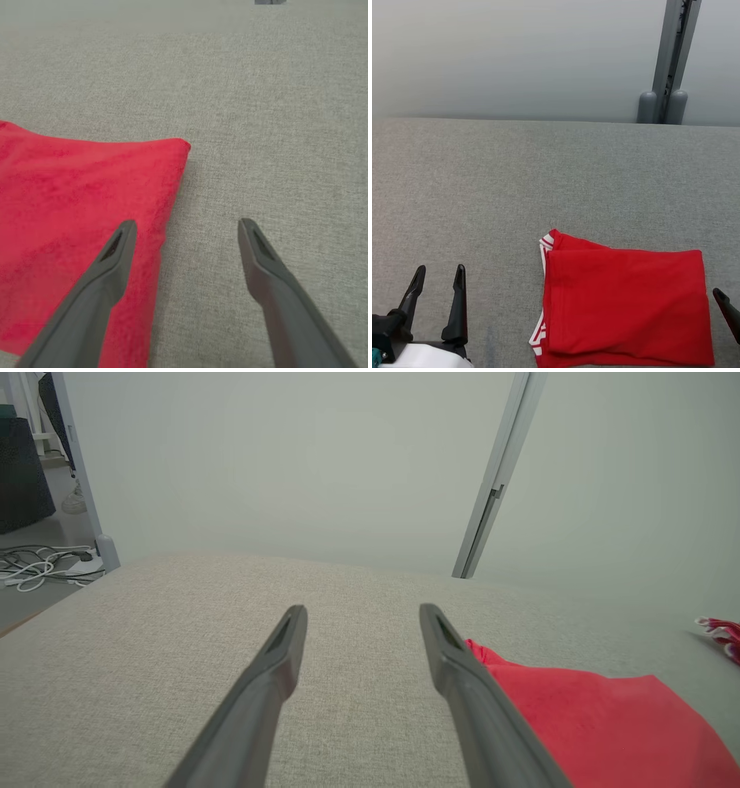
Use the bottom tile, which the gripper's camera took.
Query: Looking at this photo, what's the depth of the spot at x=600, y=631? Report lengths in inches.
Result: ~15.5 in.
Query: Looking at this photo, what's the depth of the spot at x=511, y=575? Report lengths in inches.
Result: ~32.1 in.
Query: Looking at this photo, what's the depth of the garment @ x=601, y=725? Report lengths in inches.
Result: ~8.6 in.
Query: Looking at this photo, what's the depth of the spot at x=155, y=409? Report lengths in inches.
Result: ~23.7 in.
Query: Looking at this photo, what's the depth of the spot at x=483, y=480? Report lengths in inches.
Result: ~27.2 in.
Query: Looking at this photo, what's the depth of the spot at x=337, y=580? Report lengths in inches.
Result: ~16.9 in.
